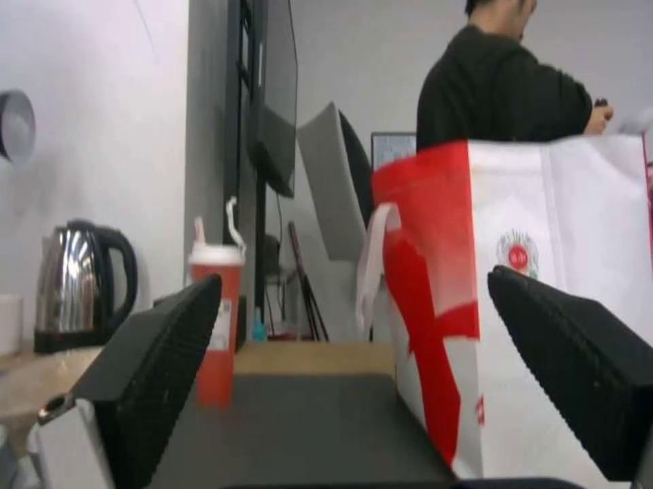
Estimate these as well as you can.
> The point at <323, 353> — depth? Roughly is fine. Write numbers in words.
eighty-four centimetres
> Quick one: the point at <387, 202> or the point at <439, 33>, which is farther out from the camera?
the point at <439, 33>
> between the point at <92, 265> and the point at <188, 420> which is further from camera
the point at <92, 265>
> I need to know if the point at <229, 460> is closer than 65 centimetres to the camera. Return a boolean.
true
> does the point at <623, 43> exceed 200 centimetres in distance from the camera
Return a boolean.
true
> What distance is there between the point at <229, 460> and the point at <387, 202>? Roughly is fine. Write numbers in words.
thirty centimetres
